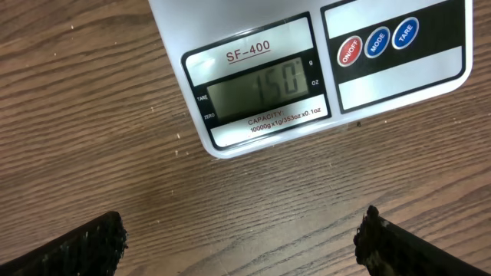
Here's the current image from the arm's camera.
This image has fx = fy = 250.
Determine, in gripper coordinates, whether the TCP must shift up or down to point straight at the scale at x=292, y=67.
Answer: Up
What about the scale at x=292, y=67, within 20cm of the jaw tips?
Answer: Yes
